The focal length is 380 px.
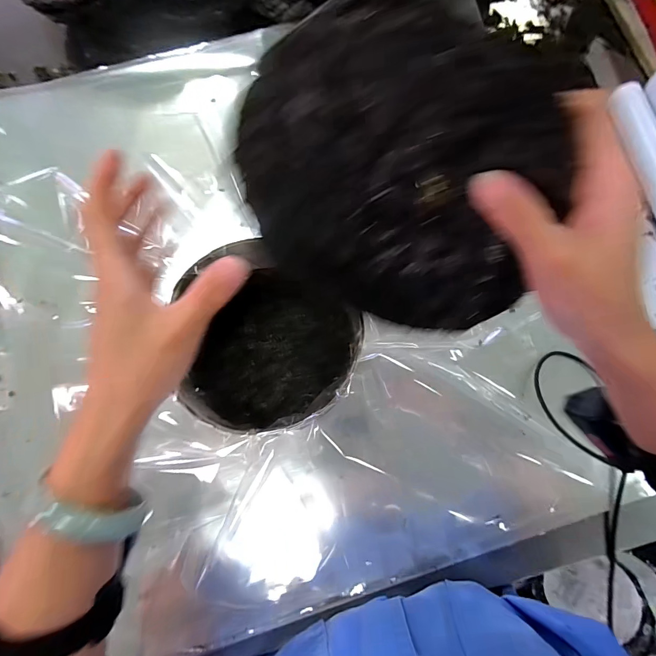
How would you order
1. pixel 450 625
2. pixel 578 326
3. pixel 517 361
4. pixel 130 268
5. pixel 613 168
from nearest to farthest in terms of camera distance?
pixel 613 168 → pixel 578 326 → pixel 130 268 → pixel 450 625 → pixel 517 361

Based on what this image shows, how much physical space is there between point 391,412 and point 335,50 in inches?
15.19

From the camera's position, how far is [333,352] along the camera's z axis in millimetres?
436

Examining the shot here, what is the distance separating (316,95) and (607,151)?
0.144 meters

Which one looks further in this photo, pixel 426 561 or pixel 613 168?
pixel 426 561

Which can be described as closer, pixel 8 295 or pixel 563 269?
pixel 563 269

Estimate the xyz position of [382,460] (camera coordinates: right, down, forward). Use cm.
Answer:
(6.7, 16.2, 46.3)

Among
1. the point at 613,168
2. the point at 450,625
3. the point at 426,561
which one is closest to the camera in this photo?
the point at 613,168

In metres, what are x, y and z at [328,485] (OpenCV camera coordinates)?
(0.001, 0.178, 0.429)

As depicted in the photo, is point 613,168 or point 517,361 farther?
point 517,361

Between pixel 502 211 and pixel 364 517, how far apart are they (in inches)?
14.08

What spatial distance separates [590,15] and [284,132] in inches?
28.12

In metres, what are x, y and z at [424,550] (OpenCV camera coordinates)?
(0.104, 0.239, 0.409)

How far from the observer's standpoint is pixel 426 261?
0.803 ft

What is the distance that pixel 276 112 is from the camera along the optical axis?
0.206 metres

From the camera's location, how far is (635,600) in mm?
689

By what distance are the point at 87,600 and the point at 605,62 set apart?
87.8cm

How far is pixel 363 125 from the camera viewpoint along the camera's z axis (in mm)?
201

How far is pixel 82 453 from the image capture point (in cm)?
21.3

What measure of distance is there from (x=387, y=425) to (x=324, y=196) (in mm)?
317

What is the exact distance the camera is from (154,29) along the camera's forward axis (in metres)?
0.543

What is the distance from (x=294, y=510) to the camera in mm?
419

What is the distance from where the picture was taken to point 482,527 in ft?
1.394
